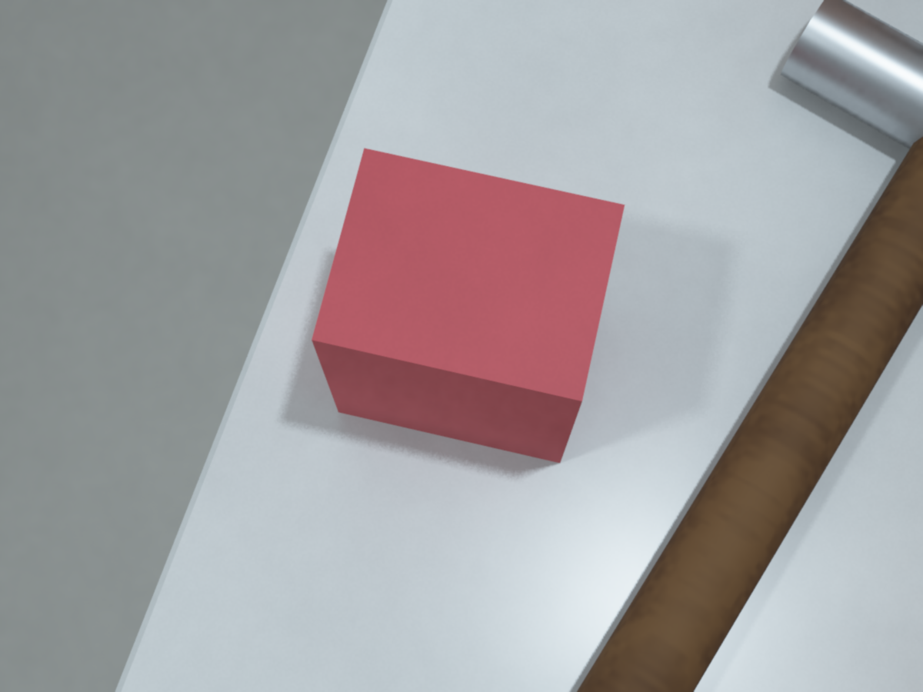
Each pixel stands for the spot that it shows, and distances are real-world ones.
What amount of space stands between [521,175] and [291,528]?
122mm

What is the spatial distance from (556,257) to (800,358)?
8.6 cm

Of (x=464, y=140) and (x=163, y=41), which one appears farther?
(x=163, y=41)

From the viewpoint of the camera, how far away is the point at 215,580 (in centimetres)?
38.0

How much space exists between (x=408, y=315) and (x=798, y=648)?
0.144 metres

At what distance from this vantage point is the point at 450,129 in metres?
0.416

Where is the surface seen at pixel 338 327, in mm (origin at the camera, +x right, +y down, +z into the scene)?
(-28, -4, 323)

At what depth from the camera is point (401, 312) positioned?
0.324 metres

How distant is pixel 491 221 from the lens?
330mm

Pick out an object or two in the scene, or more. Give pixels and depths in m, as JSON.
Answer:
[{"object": "block", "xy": [465, 304], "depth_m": 0.324}]

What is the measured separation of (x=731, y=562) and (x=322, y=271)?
0.140 m

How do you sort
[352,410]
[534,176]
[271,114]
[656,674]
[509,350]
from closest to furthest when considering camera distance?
[509,350]
[656,674]
[352,410]
[534,176]
[271,114]

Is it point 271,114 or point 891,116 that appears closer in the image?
point 891,116

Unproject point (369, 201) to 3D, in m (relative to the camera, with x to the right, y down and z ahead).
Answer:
(-0.022, -0.034, 0.331)

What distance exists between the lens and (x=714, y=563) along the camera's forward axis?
356mm

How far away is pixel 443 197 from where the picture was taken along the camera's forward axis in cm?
33.1

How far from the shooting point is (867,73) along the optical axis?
0.394 meters

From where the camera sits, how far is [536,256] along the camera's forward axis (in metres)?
0.328
